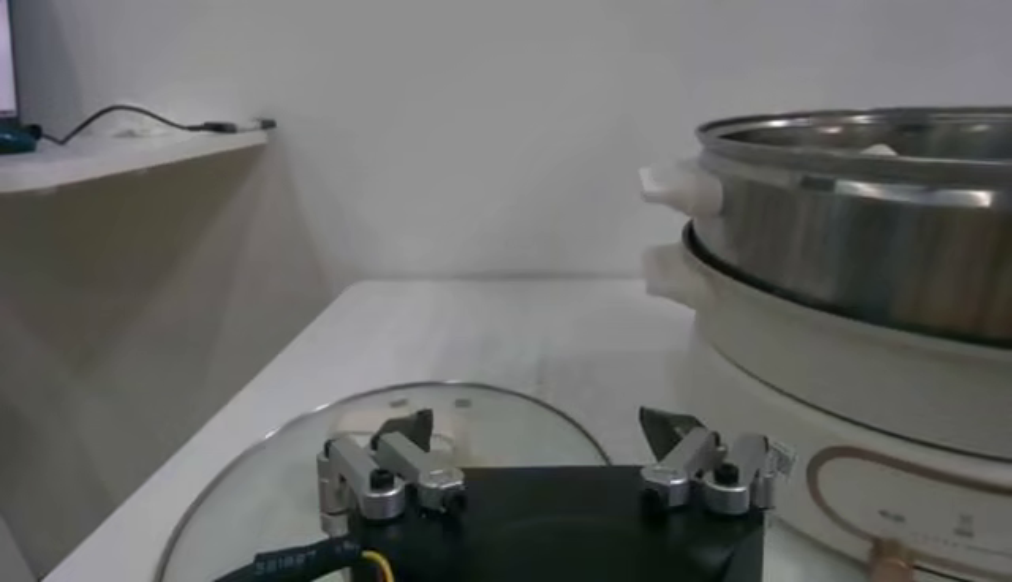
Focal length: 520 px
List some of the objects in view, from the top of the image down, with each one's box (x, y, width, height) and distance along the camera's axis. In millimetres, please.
1. stainless steel steamer pot: [644, 108, 368, 240], 209 mm
2. white wall shelf: [0, 131, 267, 65], 401 mm
3. white electric cooker: [644, 225, 368, 355], 244 mm
4. glass pot lid: [155, 383, 454, 199], 343 mm

